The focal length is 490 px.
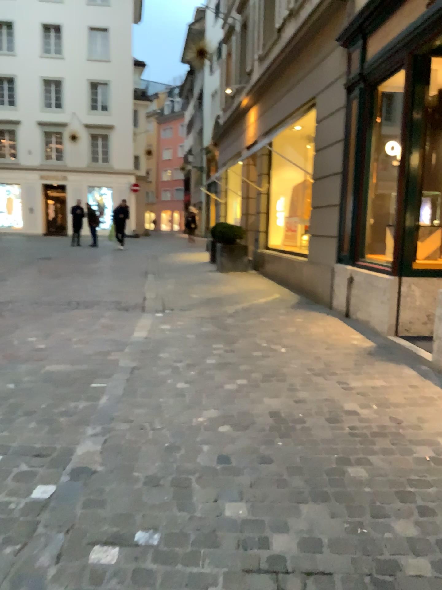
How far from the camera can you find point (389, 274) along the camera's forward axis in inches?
196

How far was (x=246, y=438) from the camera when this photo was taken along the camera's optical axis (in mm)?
2719

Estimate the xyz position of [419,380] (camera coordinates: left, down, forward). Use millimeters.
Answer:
(-1492, 688, 3709)

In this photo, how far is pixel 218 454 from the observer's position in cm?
253

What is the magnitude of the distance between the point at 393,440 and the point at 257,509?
102cm

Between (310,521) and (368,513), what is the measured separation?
252 mm

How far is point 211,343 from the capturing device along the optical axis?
15.2 ft

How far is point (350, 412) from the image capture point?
121 inches

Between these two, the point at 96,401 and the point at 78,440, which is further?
the point at 96,401

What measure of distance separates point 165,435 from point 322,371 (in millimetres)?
1624

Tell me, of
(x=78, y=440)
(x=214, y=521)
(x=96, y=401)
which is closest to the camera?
(x=214, y=521)

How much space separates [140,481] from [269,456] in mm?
674

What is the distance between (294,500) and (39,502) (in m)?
1.07

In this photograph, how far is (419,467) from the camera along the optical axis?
2.41m

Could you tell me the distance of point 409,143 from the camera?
4680mm

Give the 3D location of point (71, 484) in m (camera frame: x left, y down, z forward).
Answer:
(0.66, 0.86, 2.19)

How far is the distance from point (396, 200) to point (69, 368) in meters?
3.39

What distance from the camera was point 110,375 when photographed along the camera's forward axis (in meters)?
3.66

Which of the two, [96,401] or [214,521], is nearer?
[214,521]

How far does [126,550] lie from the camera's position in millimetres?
1780

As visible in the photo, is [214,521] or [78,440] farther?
[78,440]

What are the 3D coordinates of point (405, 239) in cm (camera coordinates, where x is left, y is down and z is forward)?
(-179, -47, 477)

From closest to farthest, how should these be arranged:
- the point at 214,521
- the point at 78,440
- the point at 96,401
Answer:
the point at 214,521 < the point at 78,440 < the point at 96,401
